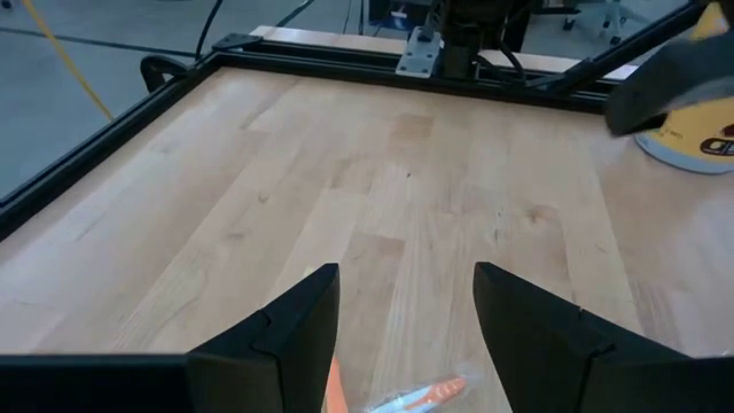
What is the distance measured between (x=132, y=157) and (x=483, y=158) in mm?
397

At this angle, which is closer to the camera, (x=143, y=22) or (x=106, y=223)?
(x=106, y=223)

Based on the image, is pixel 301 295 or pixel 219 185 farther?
pixel 219 185

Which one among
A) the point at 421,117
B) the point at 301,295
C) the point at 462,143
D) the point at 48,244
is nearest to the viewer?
the point at 301,295

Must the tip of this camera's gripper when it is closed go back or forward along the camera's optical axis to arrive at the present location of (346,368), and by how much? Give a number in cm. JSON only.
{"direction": "forward", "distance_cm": 14.3}

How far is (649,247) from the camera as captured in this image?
12.96 inches

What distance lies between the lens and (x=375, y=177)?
1.297 ft

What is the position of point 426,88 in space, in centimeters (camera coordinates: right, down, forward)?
(7.9, -17.2, 52.4)

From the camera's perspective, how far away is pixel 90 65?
2557mm

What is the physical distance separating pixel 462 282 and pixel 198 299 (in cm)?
21.0

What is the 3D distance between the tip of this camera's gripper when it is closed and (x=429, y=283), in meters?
0.200

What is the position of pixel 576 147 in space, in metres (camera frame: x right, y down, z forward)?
(0.244, -0.074, 0.437)

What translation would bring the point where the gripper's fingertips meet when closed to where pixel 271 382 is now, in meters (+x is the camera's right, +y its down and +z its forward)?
(-0.025, 0.007, -0.055)

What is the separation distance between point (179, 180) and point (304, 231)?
6.19 inches

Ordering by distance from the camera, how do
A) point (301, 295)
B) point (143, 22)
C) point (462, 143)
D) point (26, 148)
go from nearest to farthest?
point (301, 295), point (462, 143), point (26, 148), point (143, 22)

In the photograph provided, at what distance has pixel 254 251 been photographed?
323 millimetres

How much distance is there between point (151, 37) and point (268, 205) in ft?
10.948

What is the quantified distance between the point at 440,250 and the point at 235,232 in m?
0.186

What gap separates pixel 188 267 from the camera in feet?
1.019

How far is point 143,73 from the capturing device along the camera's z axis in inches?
21.01

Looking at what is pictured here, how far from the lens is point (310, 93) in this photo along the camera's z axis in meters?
0.522

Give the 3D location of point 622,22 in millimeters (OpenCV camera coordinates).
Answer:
(2100, -1564, 3055)

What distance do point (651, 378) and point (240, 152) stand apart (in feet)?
1.410

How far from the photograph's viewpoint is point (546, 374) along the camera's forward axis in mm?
70

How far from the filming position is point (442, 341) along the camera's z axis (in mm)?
267

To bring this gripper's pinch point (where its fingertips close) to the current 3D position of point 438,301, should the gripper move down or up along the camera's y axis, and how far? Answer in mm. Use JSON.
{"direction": "down", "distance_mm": 52}
